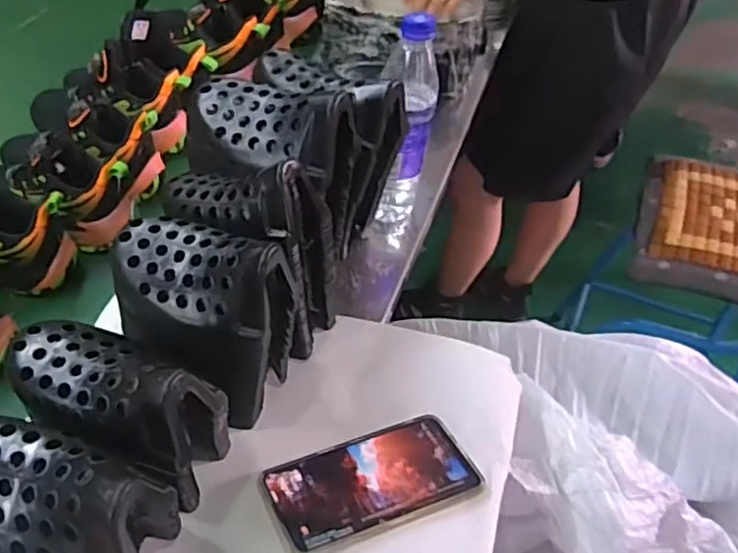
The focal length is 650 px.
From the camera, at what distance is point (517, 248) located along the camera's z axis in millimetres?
1596

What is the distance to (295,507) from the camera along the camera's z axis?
1.521 ft

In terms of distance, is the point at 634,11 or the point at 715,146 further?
the point at 715,146

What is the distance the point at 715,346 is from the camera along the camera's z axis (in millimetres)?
1231

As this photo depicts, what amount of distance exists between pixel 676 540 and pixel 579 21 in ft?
2.533

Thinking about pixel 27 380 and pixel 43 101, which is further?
pixel 43 101

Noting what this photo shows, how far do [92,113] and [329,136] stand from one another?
1.220ft

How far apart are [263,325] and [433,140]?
70.7 cm

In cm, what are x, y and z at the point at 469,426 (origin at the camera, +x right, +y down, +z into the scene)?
(7.7, 12.4, 54.9)

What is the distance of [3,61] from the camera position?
107.6cm

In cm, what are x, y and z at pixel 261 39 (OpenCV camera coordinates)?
(-16.4, -34.3, 98.0)

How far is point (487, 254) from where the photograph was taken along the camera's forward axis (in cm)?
150.2

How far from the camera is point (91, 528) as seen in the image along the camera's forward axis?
11.99 inches

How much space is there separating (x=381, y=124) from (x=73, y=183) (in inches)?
14.96

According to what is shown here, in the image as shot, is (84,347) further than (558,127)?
No

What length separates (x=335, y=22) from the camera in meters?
0.988

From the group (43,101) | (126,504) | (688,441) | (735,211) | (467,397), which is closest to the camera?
(126,504)

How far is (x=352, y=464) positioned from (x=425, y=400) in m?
0.094

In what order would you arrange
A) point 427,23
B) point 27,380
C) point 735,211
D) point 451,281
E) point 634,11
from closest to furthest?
point 27,380, point 427,23, point 634,11, point 735,211, point 451,281

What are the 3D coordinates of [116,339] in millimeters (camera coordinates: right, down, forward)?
(-175, 43, 425)

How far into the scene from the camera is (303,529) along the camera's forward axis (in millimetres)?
450

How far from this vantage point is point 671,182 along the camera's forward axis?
1.269 m

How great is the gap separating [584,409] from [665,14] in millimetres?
640
